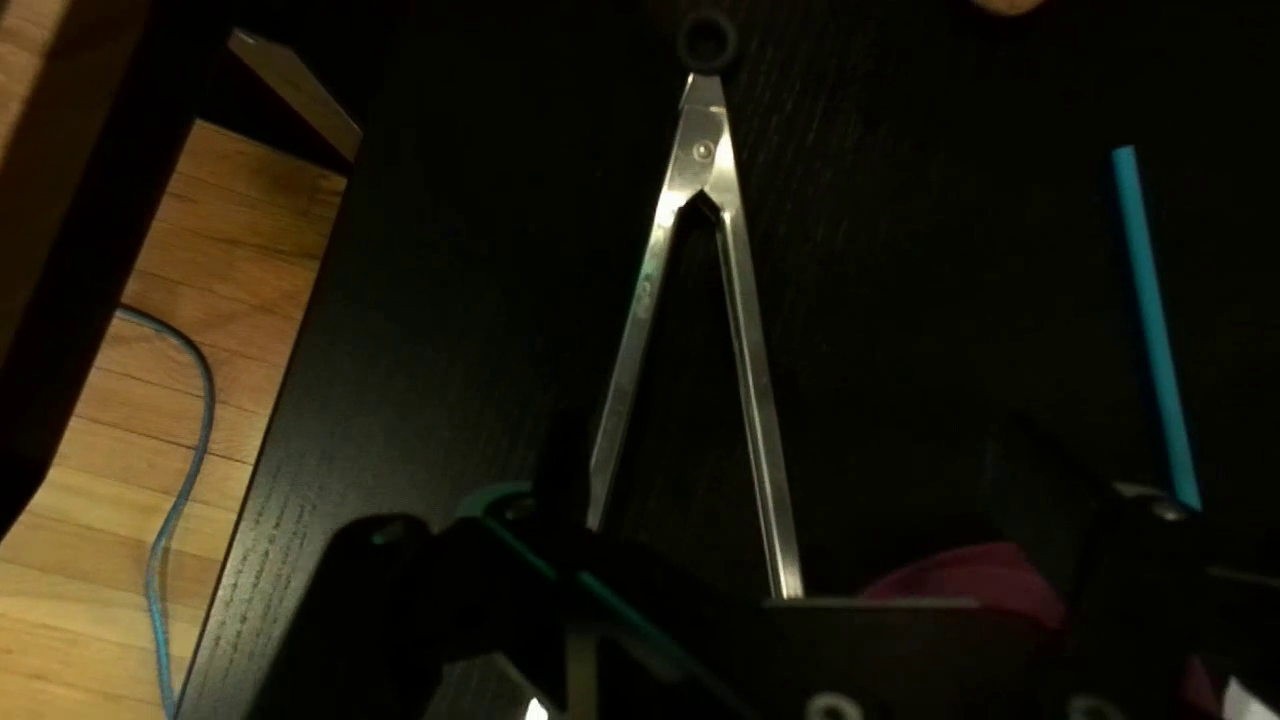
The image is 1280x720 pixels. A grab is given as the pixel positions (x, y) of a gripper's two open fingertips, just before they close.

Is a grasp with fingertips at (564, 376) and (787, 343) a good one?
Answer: Yes

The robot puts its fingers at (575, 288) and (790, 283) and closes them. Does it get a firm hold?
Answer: Yes

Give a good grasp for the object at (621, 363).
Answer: [[571, 358], [783, 335]]

